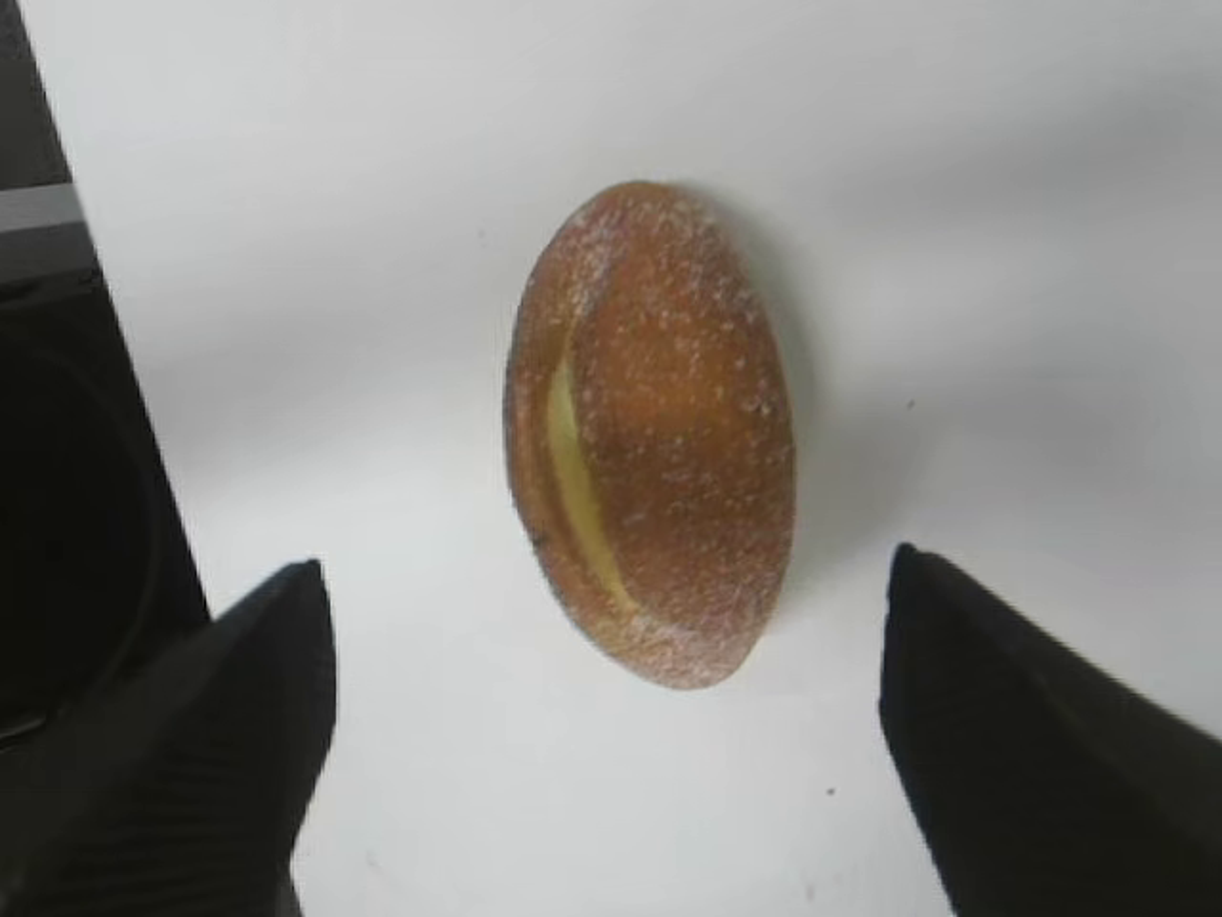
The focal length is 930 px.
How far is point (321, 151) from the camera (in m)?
0.254
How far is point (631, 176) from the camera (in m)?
0.252
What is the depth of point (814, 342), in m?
0.251
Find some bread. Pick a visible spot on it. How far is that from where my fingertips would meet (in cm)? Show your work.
Where the fingertips would meet: at (606, 620), depth ≈ 12.1 cm
Bread: at (646, 402), depth ≈ 19.1 cm
Forward = object depth − fingertip depth = 19.1 − 12.1 = 7.0 cm
Right of the fingertips ≈ 0.7 cm
Down from the fingertips ≈ -3.0 cm
Total distance = √(forward² + right² + down²) = √(7.0² + 0.7² + (-3.0)²) = 7.6 cm
